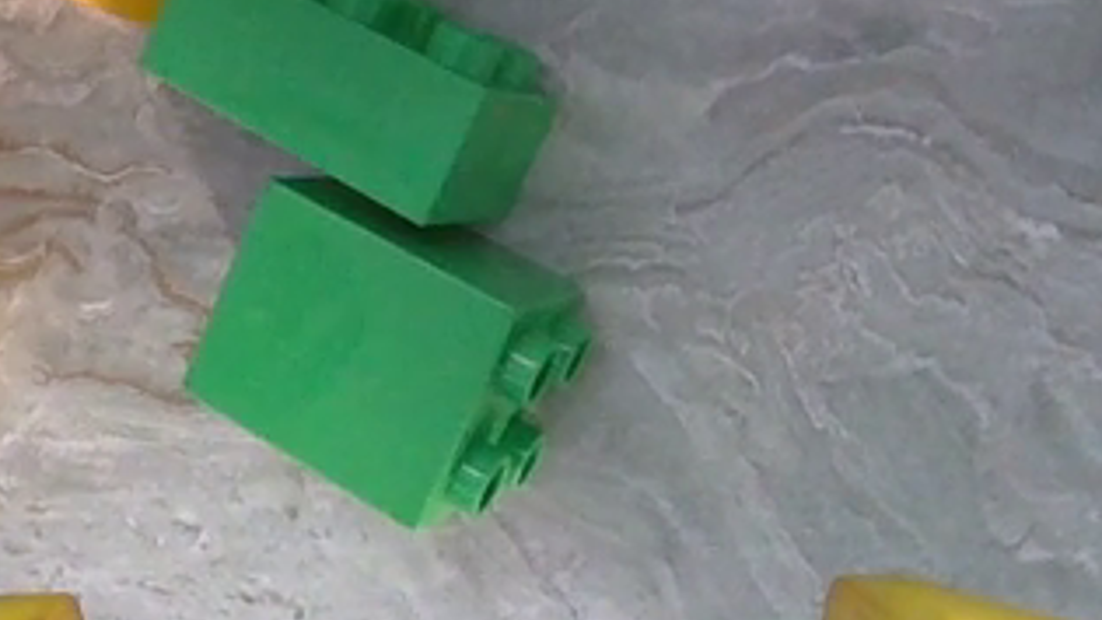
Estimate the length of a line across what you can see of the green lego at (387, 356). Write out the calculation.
Actual span ≈ 3.6 cm
Edge pixels: (332, 480), (445, 227)
Span in the image = sqrt((445 - 332)^2 + (480 - 227)^2) = 277 px
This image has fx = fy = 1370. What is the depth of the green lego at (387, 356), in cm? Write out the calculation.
Depth = focal length * actual span / span in the image = 1370 * 3.6 / 277 = 17.8 cm
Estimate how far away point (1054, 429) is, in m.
0.173
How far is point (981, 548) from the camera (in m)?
0.175
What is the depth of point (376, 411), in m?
0.173
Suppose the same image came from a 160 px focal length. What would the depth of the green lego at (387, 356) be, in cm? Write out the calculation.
Depth = focal length * actual span / span in the image = 160 * 3.6 / 277 = 2.1 cm
